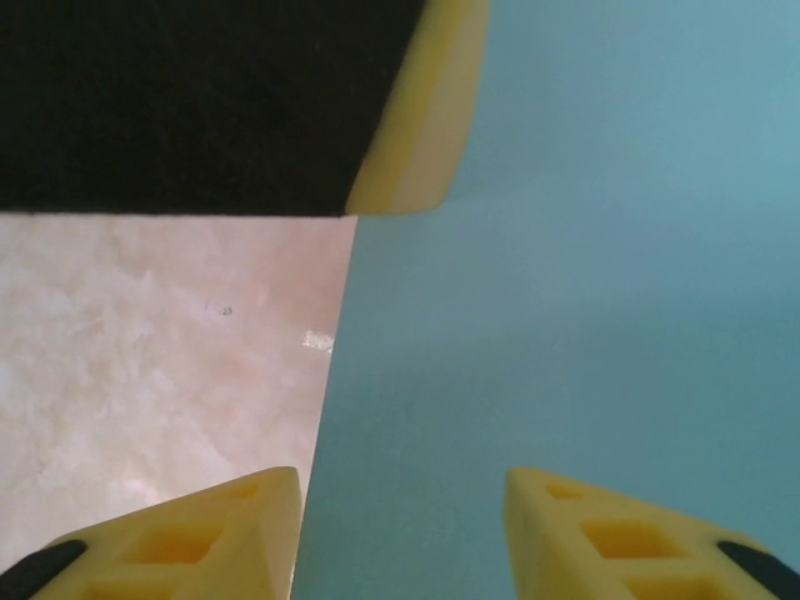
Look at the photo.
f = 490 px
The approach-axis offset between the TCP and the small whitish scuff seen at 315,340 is 9.2 centimeters.
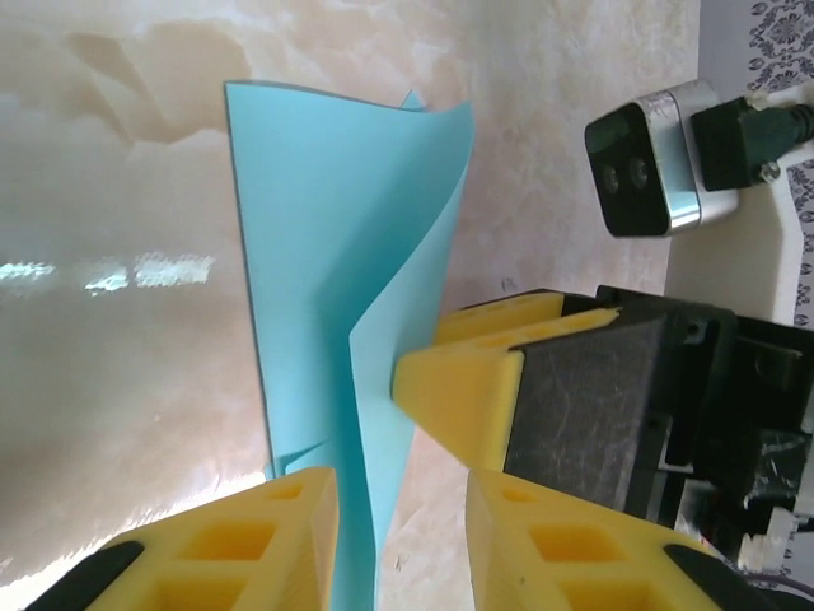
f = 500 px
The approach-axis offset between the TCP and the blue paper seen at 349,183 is 8.4 centimeters.
